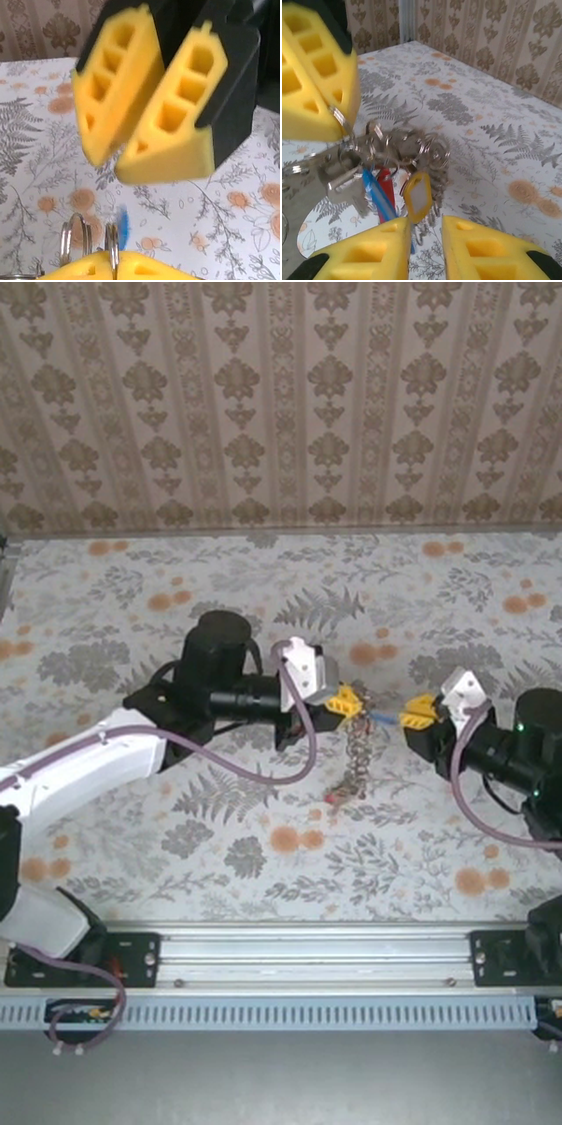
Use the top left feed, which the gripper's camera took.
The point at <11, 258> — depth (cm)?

34.4

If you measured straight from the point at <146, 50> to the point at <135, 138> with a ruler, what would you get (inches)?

1.5

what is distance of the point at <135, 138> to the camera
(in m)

0.135

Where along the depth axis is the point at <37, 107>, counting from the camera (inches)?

20.4

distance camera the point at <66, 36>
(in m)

0.651

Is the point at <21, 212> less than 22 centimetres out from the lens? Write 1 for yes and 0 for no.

0

